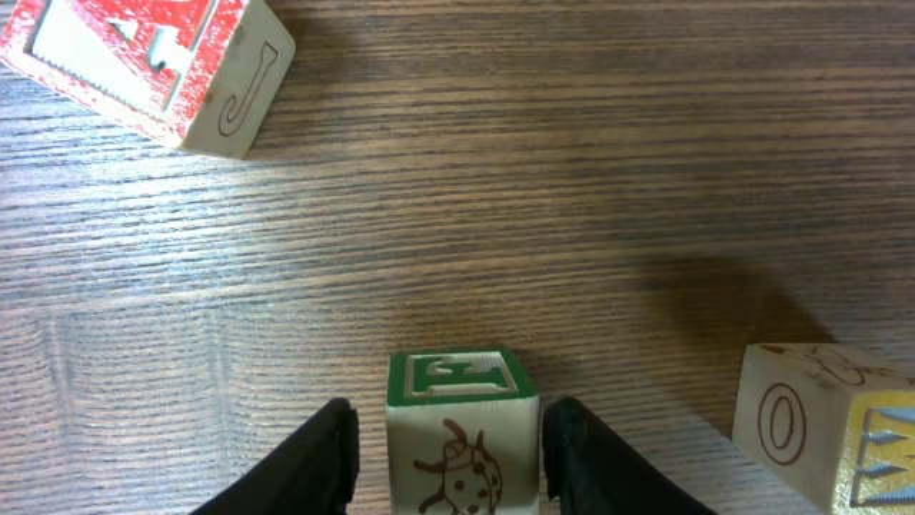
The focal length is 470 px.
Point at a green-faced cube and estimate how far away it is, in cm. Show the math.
Location: (462, 394)
Edges: (388, 432), (538, 432)
Size in pixels = 538 - 388 = 150 px
Actual size ~ 2.8 cm
Depth = focal length * actual size / size in pixels = 470 * 2.8 / 150 = 8.8 cm
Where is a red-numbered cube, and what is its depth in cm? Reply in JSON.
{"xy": [176, 63], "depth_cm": 7.5}
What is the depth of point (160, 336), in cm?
11.1
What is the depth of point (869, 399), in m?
0.093
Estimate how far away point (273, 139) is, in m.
0.107
